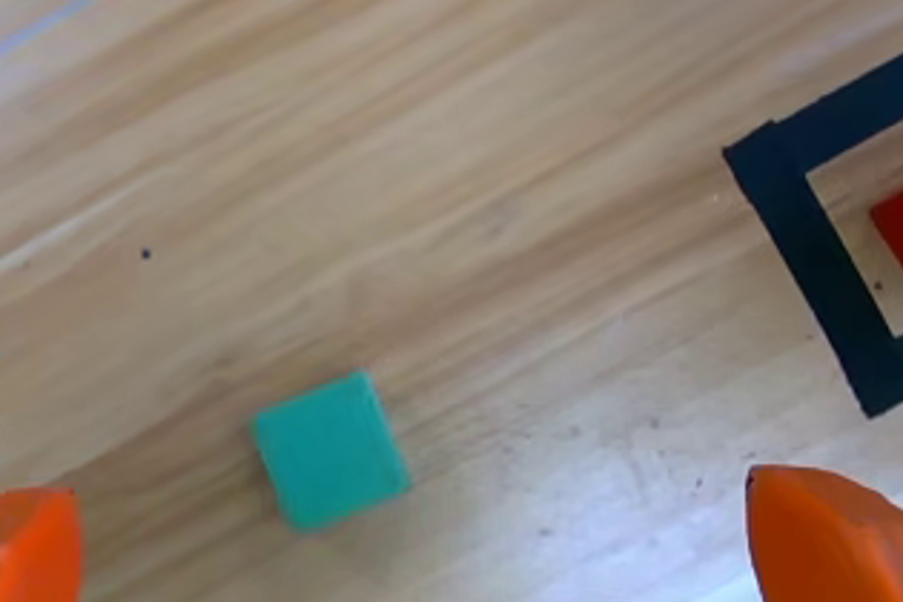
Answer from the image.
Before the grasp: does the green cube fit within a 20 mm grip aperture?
No.
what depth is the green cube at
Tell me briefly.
It's 348 mm away.
